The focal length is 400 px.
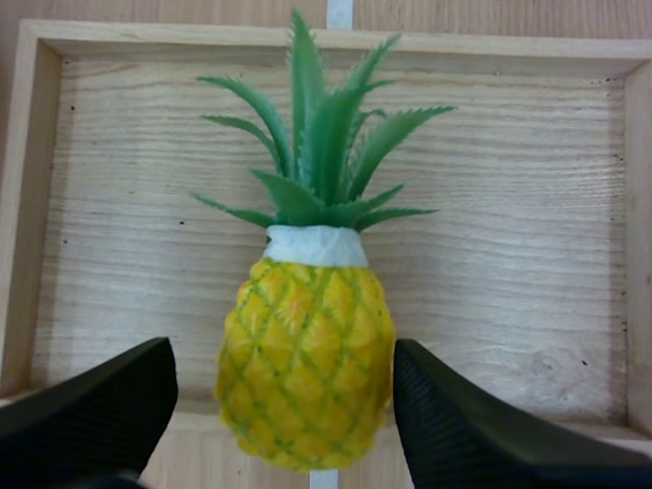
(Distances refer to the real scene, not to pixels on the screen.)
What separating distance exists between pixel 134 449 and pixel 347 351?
0.06 metres

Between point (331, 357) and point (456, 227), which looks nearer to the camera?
point (331, 357)

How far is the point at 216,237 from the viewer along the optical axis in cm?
16.6

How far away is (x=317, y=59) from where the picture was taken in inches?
4.42

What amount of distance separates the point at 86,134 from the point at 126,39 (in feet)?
0.15

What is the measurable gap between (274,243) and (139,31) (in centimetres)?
11.3

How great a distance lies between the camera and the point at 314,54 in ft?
0.36

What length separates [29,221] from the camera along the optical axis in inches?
6.29

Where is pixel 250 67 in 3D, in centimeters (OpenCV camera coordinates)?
(-3.4, -7.8, 17.0)

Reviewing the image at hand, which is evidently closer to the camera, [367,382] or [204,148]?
[367,382]

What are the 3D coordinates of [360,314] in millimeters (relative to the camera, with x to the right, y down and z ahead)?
(9, 18, 111)

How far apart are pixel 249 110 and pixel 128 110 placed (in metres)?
0.05

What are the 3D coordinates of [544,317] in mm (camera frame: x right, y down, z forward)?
(88, 28, 160)

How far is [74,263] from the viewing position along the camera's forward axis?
0.549ft

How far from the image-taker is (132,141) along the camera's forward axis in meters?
0.17

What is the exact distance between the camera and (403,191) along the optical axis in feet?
0.54

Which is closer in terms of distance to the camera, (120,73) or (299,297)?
(299,297)

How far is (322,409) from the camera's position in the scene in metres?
0.11

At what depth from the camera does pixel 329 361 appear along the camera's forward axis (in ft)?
0.35

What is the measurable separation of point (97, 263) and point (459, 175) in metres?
0.16

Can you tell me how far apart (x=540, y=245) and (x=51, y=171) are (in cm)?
21.1
